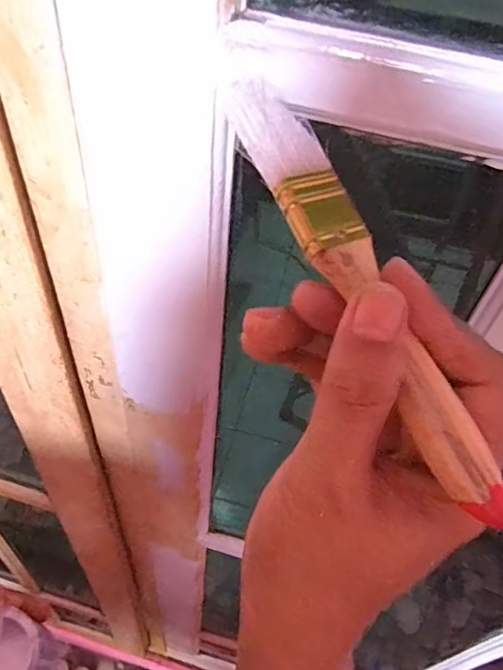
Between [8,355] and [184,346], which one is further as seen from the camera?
[8,355]

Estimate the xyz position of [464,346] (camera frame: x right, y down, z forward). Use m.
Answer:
(0.065, 0.004, 0.163)

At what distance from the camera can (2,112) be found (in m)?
0.232

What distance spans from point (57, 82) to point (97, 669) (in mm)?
1372

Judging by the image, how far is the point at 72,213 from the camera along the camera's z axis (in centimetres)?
26.5

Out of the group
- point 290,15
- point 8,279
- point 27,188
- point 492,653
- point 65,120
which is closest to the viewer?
point 290,15

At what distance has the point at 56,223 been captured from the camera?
0.898 ft

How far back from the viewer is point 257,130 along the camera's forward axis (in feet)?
0.589

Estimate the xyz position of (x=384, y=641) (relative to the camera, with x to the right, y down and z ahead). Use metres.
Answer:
(0.353, 0.815, 1.339)

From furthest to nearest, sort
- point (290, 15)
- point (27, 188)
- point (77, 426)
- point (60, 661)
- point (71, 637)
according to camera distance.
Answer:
point (60, 661), point (71, 637), point (77, 426), point (27, 188), point (290, 15)

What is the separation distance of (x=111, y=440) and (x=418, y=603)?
4.052 ft

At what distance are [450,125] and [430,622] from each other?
4.684 feet

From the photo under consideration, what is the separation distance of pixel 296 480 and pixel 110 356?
216 mm

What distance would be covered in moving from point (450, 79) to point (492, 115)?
20mm

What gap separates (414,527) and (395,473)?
17 millimetres

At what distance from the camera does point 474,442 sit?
0.156 m

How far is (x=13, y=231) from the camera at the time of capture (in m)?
0.276

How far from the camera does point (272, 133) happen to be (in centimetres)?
18.0

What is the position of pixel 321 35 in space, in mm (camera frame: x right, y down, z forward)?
(24, -102, 188)

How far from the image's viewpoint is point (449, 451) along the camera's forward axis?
152 mm

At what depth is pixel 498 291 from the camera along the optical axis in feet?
0.783

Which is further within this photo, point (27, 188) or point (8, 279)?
point (8, 279)

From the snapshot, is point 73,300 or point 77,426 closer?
point 73,300
